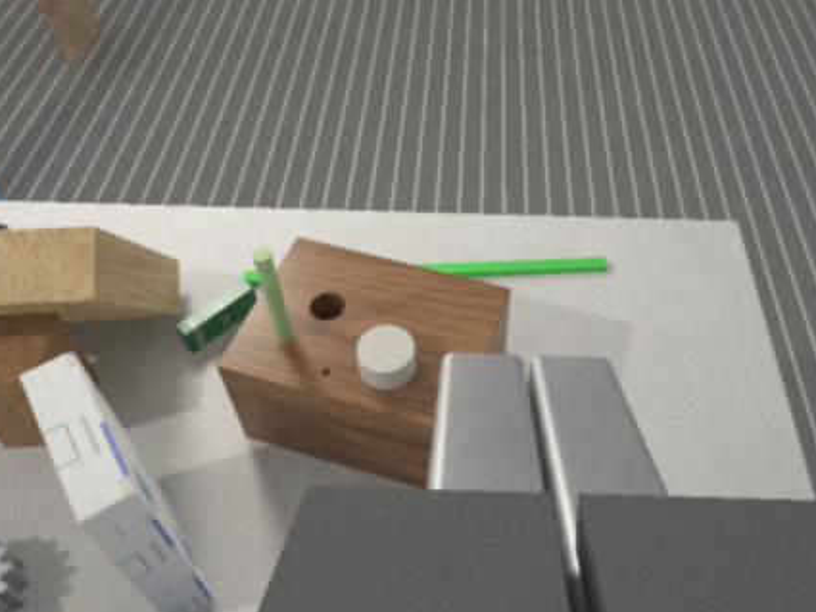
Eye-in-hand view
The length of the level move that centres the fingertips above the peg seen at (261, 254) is 20.9 cm.
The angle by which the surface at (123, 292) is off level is 90°.
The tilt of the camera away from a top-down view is 38°.
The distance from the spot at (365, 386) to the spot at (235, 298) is 15.2 cm.
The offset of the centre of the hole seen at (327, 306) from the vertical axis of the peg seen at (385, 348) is 5.4 cm.
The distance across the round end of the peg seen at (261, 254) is 0.9 cm.
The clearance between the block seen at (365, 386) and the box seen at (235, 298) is 3.7 cm.
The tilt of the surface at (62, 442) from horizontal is 0°.
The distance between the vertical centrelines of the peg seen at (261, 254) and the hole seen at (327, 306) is 2.9 cm.
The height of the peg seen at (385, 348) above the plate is 1.6 cm.
